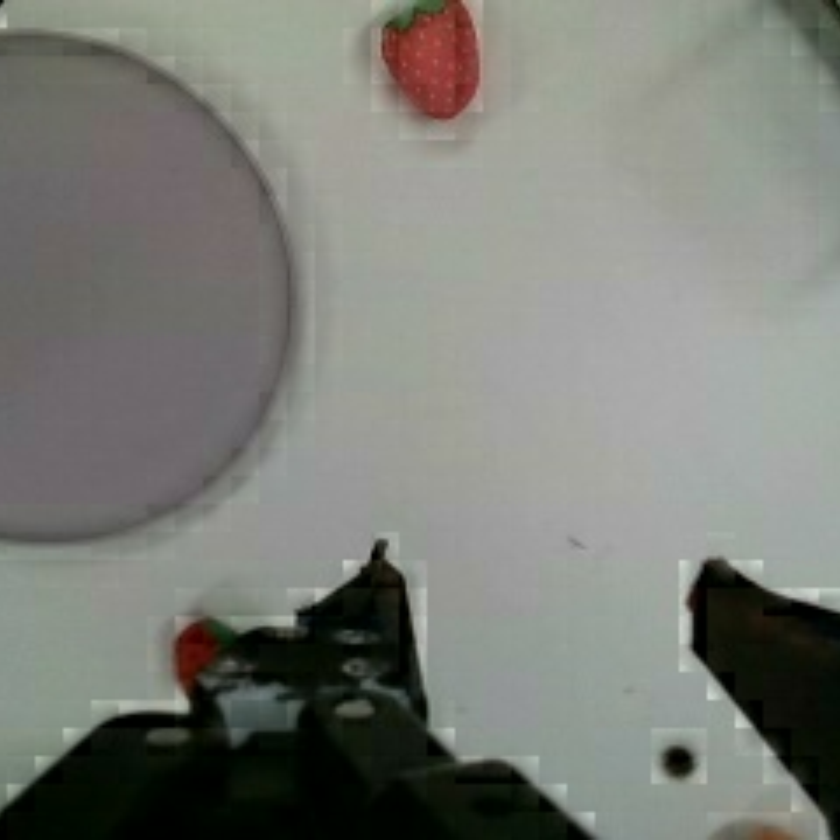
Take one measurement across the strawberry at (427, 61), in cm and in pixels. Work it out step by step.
Actual span ≈ 4.5 cm
Opposite edges: (383, 61), (477, 61)
Span in the image = 477 − 383 = 94 px
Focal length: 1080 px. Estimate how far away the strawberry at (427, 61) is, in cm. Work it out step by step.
Distance = focal length × actual span / span in the image = 1080 × 4.5 / 94 = 51.7 cm
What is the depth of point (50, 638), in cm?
52.5
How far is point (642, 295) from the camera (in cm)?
53.5
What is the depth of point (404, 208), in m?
0.53
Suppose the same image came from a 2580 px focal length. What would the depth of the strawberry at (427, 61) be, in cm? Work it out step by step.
Distance = focal length × actual span / span in the image = 2580 × 4.5 / 94 = 123.5 cm
